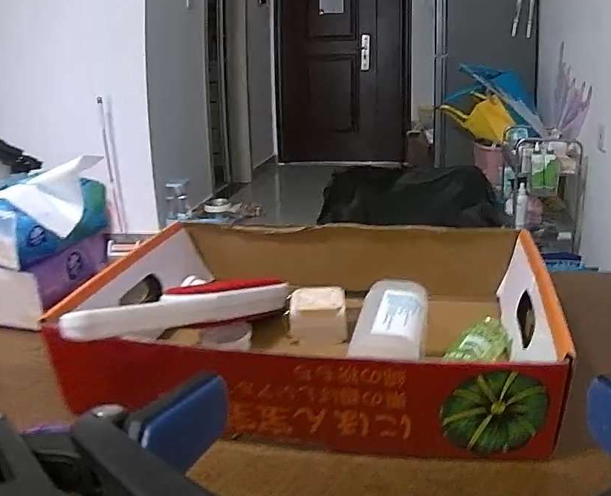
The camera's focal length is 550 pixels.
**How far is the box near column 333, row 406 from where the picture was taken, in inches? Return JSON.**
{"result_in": 11.6}

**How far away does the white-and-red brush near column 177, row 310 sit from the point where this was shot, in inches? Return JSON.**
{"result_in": 14.3}

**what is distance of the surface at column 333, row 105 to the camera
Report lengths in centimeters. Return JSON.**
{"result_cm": 466.0}

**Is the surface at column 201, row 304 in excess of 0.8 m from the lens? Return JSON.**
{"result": false}

